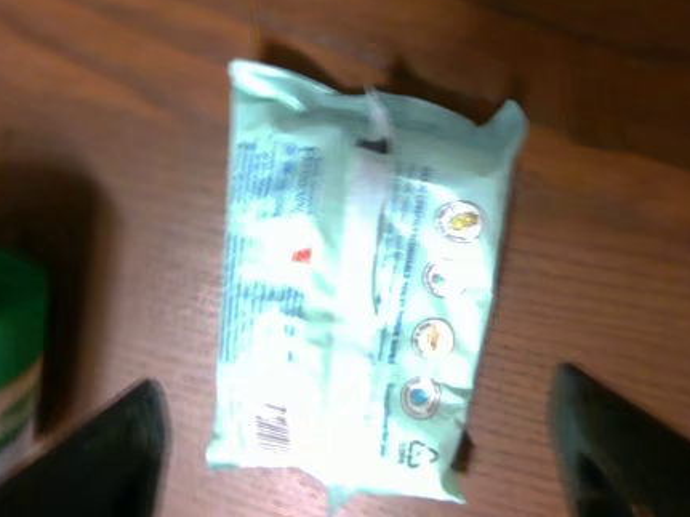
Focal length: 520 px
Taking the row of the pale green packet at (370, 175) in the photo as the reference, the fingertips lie below it.
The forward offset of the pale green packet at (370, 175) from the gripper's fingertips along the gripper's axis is 0.060 m.
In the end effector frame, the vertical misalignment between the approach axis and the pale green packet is 0.026 m up.
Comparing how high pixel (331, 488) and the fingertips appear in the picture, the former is lower.
